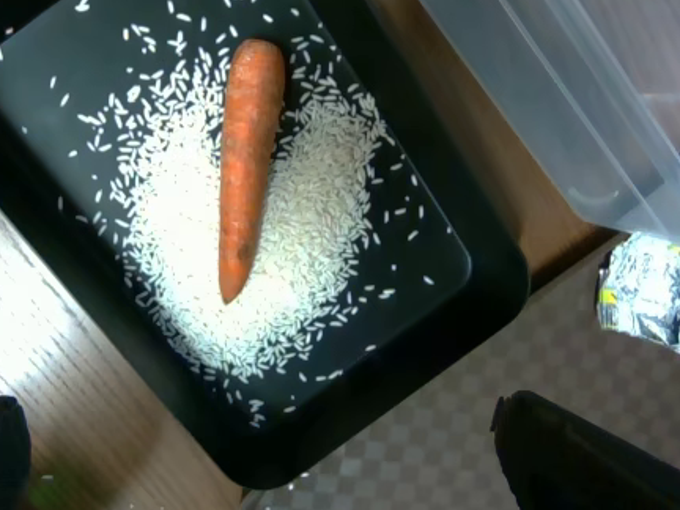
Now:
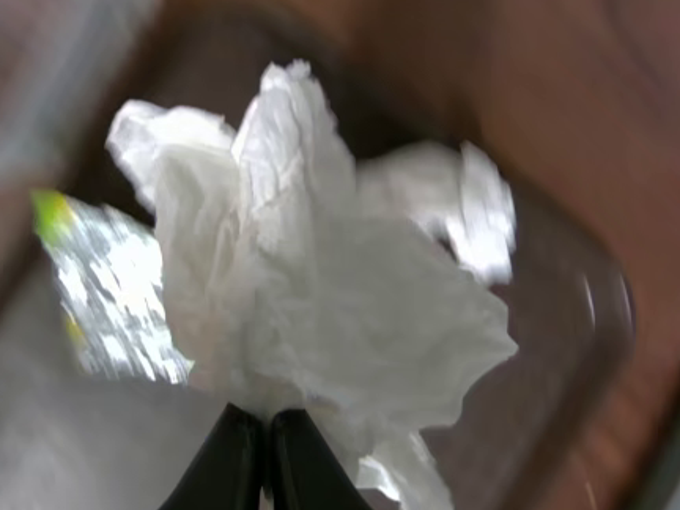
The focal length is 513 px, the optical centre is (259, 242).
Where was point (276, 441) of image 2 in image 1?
on the gripper
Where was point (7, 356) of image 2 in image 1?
[495, 344]
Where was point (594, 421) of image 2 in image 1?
out of view
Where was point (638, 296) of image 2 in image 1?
out of view
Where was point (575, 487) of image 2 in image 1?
out of view
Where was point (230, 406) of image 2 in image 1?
on the gripper
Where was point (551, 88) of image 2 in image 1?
out of view
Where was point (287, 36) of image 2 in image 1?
out of view
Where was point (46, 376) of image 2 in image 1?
[511, 369]
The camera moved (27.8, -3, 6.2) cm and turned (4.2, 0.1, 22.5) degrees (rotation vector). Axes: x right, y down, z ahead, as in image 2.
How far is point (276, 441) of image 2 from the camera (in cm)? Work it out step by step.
Match in image 1: it moves with the camera, so can't triangulate
Estimated depth ≈ 7.7 cm
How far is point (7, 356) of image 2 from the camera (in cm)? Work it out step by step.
Match in image 1: (495, 344)
Lens distortion: small
With the camera's turn undone = (495, 344) rotated by (-4.2, -0.1, -22.5) degrees = (525, 283)
Shift in x = 525 − 7 = 518 px
Pixels from centre = 525 − 259 = 266 px
Depth = (focal length × move right − pixels from centre × move ahead) ÷ shift = (513 × 27.8 − 266 × 6.2) ÷ 518 = (14261.4 − 1649.2) ÷ 518 = 12612.2 ÷ 518 = 24.3 cm
